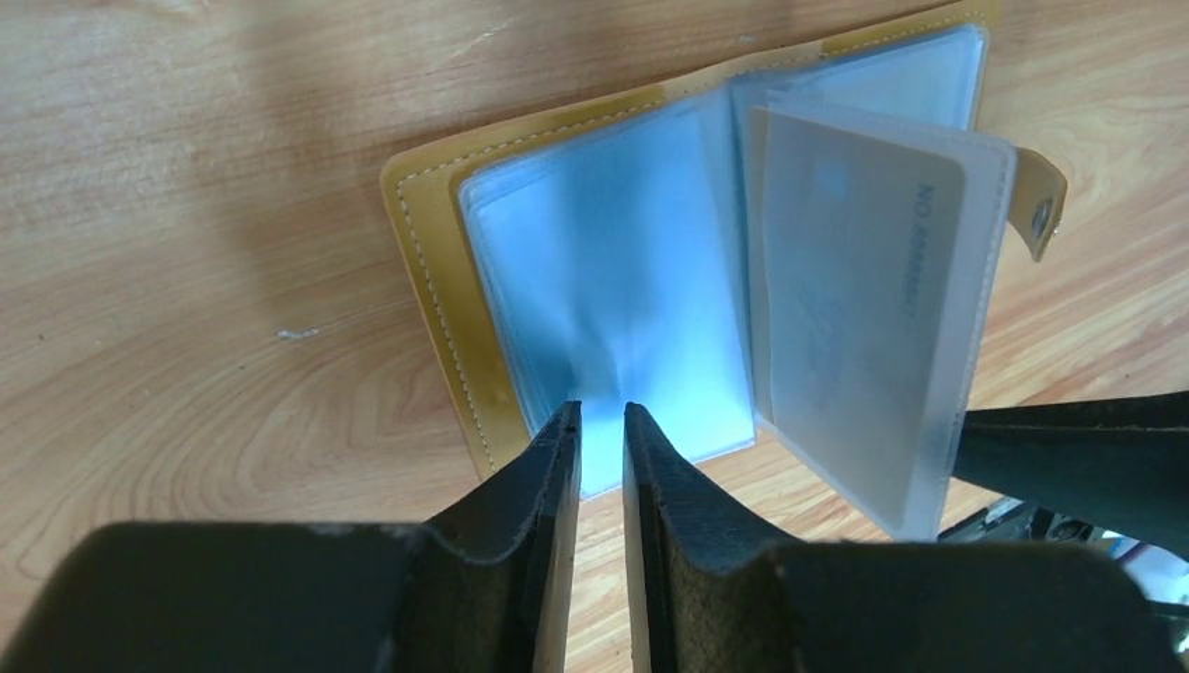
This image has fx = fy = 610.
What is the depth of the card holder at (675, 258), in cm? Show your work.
Physical span ≈ 15.3 cm
Edges: (457, 399), (1042, 243)
Span in pixels = sqrt((1042 - 457)^2 + (399 - 243)^2) = 605 px
Depth = focal length * physical span / span in pixels = 610 * 15.3 / 605 = 15.4 cm
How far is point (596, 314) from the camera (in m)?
0.141
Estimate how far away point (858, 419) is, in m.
0.134
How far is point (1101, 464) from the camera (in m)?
0.102
